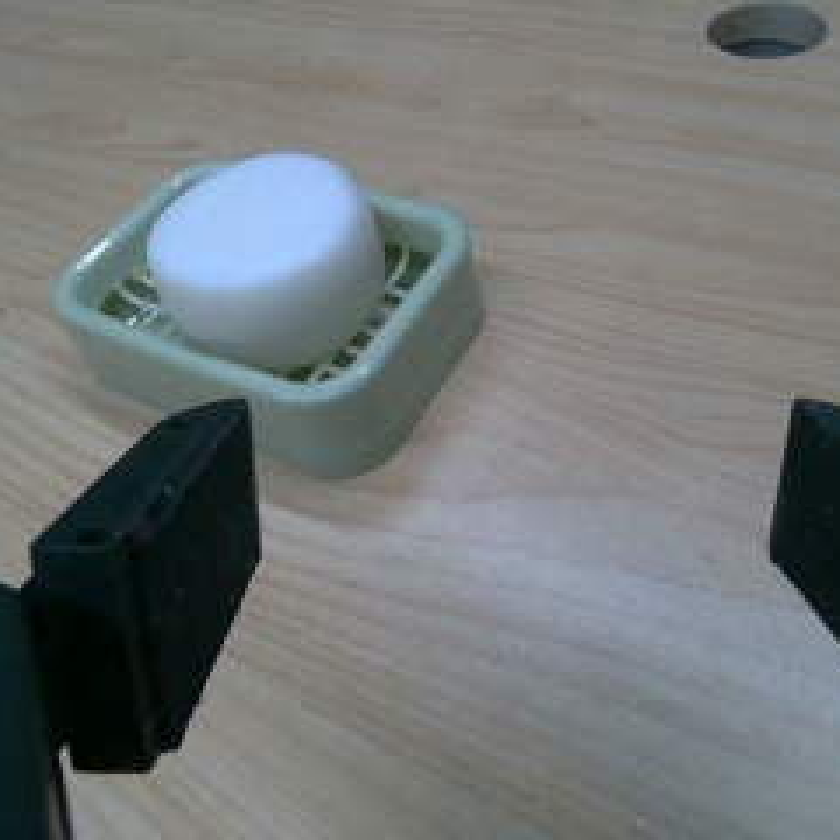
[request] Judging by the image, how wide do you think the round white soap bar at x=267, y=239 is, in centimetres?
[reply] Approximately 6 cm
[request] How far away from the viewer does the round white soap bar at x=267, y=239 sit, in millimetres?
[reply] Approximately 205 mm
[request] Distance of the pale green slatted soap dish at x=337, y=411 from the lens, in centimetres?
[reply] Approximately 20 cm
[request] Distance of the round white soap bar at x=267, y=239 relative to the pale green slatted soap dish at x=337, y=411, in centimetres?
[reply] Approximately 5 cm
